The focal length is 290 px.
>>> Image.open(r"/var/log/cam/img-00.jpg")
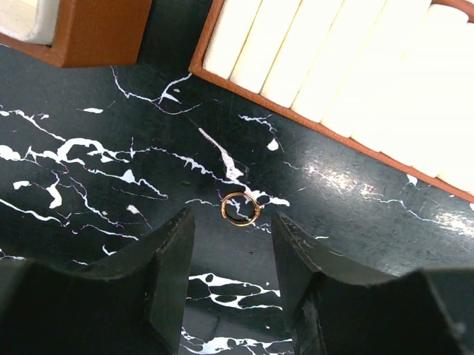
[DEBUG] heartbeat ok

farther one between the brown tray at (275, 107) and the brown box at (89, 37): brown tray
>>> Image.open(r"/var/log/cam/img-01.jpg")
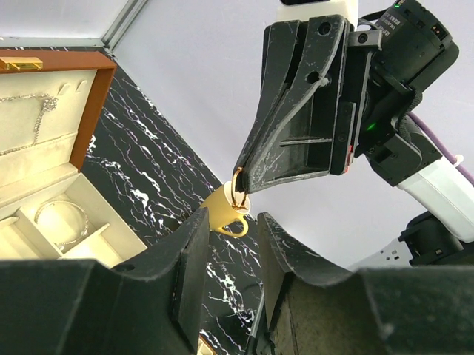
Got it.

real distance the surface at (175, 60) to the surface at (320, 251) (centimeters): 71.0
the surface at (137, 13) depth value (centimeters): 73.2
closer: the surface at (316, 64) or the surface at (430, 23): surface at (316, 64)
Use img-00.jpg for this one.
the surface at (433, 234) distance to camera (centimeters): 16.5
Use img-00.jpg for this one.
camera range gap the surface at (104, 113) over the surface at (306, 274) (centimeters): 7.3
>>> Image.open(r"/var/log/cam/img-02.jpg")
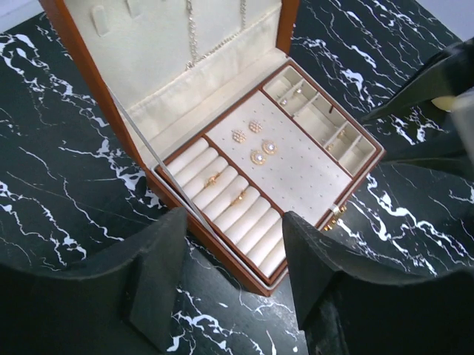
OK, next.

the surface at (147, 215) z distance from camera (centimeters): 32.4
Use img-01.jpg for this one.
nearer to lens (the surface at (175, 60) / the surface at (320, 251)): surface at (175, 60)
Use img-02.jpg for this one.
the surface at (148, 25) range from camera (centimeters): 20.3
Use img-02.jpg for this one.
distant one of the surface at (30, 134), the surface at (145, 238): surface at (30, 134)
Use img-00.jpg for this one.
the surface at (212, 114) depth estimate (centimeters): 14.7
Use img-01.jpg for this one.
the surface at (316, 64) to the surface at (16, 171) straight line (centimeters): 34.8
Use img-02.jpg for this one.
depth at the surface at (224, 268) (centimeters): 32.7
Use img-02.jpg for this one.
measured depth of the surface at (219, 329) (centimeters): 30.8
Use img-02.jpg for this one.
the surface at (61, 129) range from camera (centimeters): 32.9
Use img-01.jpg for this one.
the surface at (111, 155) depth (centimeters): 55.7
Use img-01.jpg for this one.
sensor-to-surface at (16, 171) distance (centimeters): 33.2
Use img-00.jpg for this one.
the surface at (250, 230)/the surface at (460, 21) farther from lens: surface at (250, 230)
